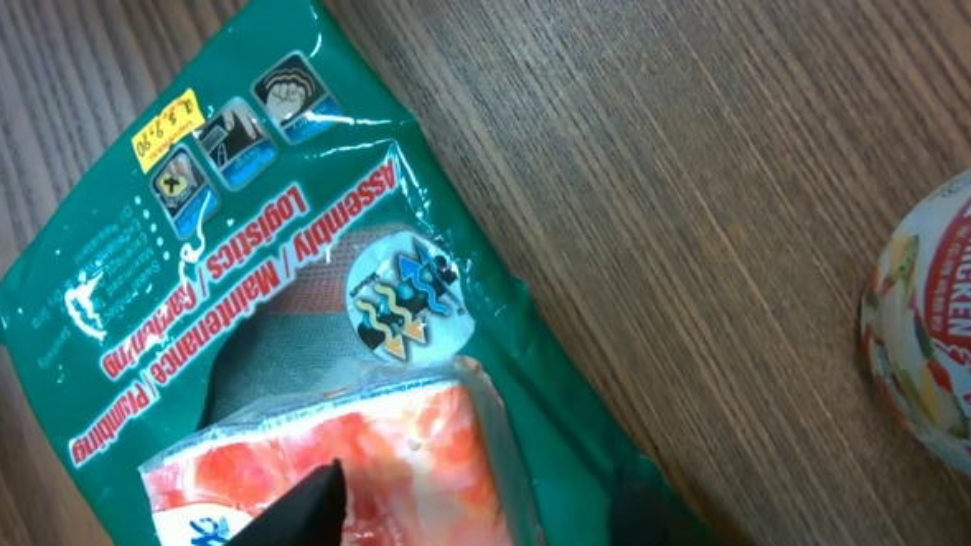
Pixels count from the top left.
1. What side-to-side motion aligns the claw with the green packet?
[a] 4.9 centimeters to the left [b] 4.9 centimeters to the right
[a]
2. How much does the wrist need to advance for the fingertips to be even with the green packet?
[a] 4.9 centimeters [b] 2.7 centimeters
[a]
